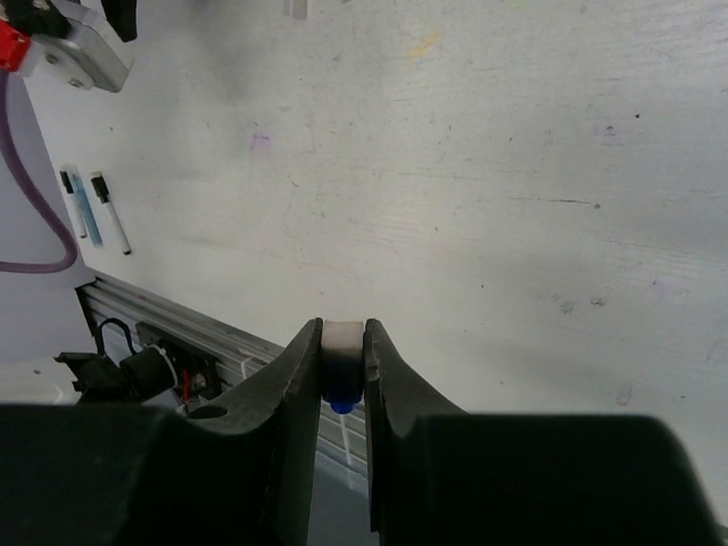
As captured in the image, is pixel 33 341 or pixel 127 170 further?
pixel 33 341

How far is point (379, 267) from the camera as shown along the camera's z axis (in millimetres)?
309

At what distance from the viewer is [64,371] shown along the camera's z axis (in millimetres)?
481

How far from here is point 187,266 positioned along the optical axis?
498 millimetres

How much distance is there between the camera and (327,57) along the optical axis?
27.7 cm

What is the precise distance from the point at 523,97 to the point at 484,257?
86 millimetres

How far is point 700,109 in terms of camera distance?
17.1 centimetres

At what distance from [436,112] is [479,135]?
0.03 metres

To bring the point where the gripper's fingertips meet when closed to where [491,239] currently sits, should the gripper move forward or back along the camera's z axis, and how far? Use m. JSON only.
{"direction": "forward", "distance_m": 0.097}

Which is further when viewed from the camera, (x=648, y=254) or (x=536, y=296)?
(x=536, y=296)

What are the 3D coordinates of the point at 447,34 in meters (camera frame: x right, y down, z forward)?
(0.042, -0.124, 0.224)

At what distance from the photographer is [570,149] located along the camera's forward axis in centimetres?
20.5

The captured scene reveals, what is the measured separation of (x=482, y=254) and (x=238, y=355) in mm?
346

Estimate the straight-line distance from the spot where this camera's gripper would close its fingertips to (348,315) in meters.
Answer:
0.20

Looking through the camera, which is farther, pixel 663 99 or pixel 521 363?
pixel 521 363

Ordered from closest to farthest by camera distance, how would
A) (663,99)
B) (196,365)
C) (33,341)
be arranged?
(663,99)
(196,365)
(33,341)

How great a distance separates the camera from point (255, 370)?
48.4 centimetres

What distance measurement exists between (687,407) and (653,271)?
0.228ft

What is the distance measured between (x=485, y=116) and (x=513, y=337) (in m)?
0.12

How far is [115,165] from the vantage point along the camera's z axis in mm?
530

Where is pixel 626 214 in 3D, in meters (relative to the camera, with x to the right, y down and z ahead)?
(0.118, -0.029, 0.200)

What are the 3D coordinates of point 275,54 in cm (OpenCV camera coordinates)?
(-6.1, -15.5, 30.3)

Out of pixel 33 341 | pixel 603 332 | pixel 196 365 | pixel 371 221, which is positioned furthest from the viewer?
pixel 33 341

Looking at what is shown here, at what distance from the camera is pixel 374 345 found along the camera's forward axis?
0.12 m

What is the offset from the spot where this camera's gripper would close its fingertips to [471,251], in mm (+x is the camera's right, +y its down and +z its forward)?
(68, -33, 108)

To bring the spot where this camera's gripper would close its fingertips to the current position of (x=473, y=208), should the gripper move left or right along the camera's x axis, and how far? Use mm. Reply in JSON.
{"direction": "right", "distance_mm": 67}

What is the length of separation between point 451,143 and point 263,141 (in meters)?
0.16
